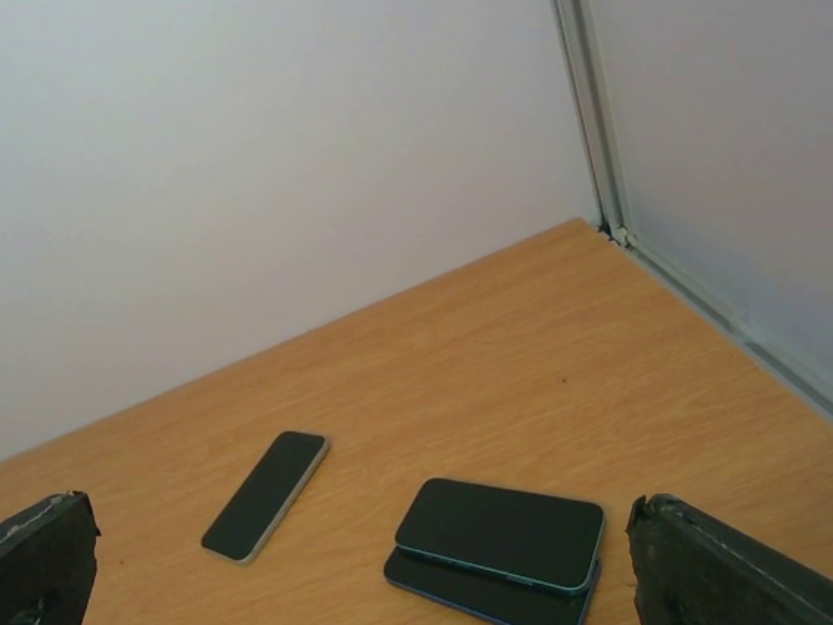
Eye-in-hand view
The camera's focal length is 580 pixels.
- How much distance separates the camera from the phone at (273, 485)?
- That's 56.8 cm.
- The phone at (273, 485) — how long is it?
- Maybe 14.3 cm.
